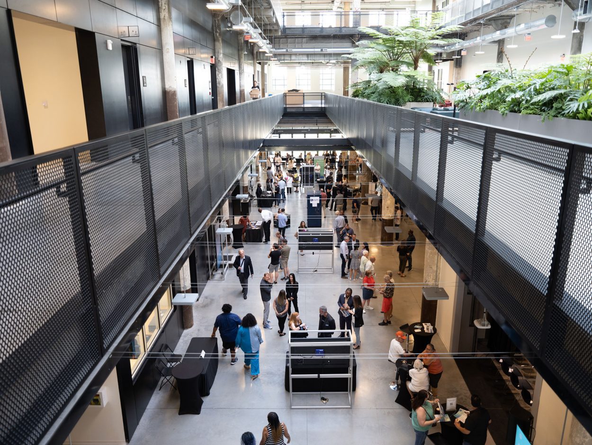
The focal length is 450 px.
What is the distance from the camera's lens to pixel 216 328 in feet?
35.7

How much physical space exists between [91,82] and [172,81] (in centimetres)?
379

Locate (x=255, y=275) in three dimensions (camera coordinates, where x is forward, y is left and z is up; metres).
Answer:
(16.05, 1.43, -1.86)

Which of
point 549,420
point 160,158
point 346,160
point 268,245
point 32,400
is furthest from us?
point 346,160

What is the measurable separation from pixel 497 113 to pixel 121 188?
7906 mm

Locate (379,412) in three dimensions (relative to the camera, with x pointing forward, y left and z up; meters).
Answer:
(9.29, -1.71, -3.87)

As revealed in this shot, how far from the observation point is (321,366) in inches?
379

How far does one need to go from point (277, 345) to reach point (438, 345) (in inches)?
164

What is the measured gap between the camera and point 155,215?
16.2ft

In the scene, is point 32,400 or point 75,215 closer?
point 32,400

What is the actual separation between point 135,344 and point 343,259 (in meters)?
7.94

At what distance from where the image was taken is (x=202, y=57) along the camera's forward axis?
17.2m

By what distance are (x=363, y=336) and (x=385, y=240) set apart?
7.65m

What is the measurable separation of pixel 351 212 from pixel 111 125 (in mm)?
16849

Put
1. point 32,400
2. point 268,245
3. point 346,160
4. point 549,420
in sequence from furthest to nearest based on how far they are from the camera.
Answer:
1. point 346,160
2. point 268,245
3. point 549,420
4. point 32,400

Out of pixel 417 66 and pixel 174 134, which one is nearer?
pixel 174 134

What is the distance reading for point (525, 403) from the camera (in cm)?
904

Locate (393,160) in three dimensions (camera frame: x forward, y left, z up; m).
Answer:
(9.67, -2.07, 1.33)

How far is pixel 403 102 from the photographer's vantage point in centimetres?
1463

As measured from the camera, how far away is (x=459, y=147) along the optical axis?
18.0ft

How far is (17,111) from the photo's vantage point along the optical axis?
239 inches

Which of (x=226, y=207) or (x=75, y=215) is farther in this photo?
(x=226, y=207)

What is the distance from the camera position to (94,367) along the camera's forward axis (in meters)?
3.39
